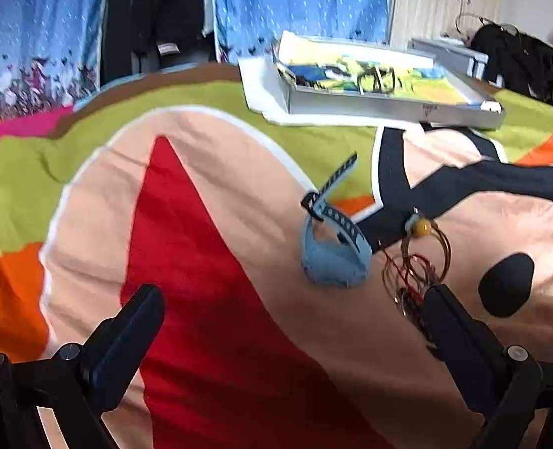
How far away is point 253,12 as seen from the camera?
83.1cm

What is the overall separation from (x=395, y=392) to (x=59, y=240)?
26.8 cm

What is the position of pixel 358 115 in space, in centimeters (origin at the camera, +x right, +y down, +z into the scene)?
(9.7, -13.0, 33.9)

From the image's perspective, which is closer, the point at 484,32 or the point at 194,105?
the point at 194,105

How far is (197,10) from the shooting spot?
2.783 ft

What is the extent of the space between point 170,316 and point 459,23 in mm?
1440

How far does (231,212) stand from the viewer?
0.866 ft

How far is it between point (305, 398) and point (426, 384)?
0.236ft

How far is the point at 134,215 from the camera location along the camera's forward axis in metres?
0.238

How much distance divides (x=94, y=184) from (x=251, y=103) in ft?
0.644

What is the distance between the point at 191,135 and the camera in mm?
294

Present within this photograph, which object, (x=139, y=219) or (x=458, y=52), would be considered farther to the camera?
(x=458, y=52)

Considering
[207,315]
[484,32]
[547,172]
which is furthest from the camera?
[484,32]

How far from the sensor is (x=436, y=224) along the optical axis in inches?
10.99

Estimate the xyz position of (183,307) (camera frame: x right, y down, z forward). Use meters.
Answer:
(-0.063, 0.057, 0.197)

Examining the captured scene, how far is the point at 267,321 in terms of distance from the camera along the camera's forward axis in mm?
204

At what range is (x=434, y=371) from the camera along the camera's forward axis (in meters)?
0.154
